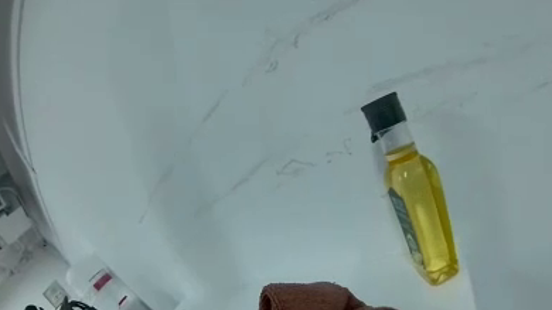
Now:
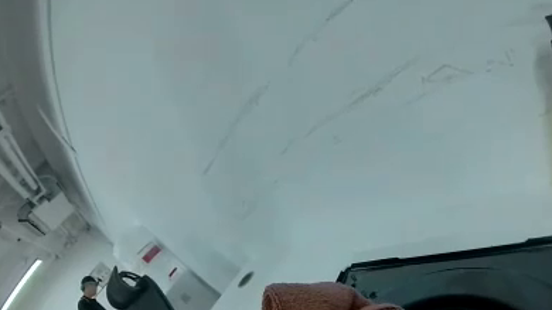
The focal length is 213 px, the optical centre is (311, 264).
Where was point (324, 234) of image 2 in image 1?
[236, 283]
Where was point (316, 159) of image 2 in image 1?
[216, 227]
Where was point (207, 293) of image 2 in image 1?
out of view
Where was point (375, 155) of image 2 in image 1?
[256, 229]
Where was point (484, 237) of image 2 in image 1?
hidden
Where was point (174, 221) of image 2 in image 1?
[121, 255]
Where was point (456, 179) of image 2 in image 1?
[319, 250]
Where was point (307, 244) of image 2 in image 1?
[224, 290]
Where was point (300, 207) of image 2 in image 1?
[213, 261]
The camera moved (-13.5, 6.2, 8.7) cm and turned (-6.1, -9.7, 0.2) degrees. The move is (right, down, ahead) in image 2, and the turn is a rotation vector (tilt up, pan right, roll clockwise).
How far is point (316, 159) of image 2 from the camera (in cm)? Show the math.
In image 1: (216, 227)
Lens distortion: too large to triangulate
Depth by eye ≈ 35.3 cm
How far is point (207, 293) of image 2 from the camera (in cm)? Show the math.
In image 1: out of view, so can't triangulate
Depth by eye ≈ 148.7 cm
